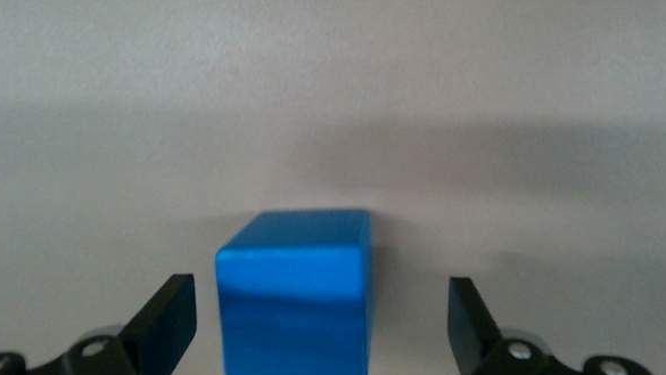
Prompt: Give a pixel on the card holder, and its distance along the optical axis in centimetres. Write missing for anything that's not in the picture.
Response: missing

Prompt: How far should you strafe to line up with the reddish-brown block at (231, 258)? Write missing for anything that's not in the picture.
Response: missing

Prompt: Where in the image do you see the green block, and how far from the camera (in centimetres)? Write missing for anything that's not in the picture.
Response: missing

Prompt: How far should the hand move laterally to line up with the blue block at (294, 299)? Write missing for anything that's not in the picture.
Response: Left 0.9 cm.

